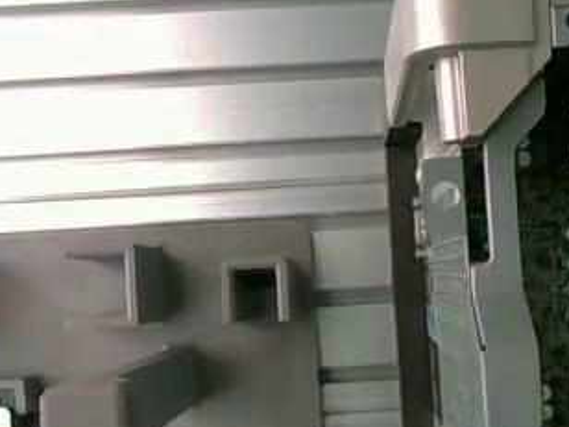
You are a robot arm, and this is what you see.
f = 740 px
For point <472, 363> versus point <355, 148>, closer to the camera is point <472, 363>.
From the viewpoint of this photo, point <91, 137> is 39.8 cm away.
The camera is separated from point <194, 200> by 39.0 cm.
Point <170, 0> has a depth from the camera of 40.1 cm.
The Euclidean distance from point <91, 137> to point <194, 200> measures 6.4 cm.
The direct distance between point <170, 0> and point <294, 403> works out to 22.0 cm.
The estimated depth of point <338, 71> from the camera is 39.0 cm.
